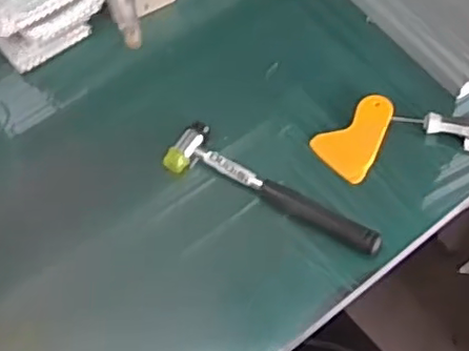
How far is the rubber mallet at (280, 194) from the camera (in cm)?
68.3
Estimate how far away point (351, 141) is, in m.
0.704
